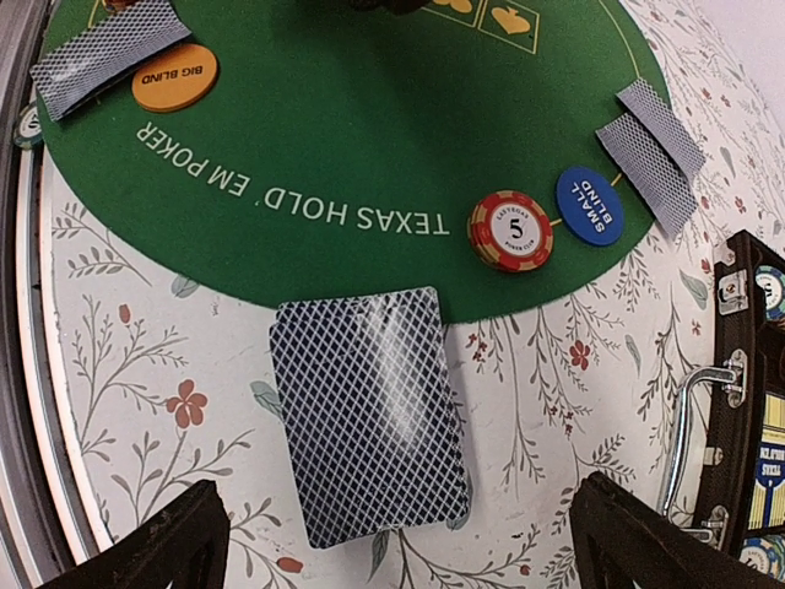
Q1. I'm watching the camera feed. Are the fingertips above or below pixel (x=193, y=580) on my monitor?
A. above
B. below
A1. A. above

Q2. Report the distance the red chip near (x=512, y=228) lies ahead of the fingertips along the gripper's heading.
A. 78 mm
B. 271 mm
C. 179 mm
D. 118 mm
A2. D. 118 mm

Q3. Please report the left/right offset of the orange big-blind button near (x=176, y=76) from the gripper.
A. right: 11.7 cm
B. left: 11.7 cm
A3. B. left: 11.7 cm

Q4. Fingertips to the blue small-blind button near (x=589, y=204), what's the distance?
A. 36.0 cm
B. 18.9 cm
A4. B. 18.9 cm

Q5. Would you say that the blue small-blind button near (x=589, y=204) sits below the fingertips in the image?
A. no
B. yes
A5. A. no

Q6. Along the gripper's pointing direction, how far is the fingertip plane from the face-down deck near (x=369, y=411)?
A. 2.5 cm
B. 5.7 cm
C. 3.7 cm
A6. B. 5.7 cm

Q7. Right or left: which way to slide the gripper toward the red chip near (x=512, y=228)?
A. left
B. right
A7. B. right

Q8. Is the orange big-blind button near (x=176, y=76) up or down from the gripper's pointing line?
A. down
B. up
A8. B. up

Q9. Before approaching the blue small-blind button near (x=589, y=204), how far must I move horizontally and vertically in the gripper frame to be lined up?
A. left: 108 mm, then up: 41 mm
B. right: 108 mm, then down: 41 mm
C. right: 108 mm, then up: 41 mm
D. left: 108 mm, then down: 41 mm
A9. C. right: 108 mm, then up: 41 mm

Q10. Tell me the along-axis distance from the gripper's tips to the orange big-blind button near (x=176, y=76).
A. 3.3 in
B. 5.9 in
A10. B. 5.9 in

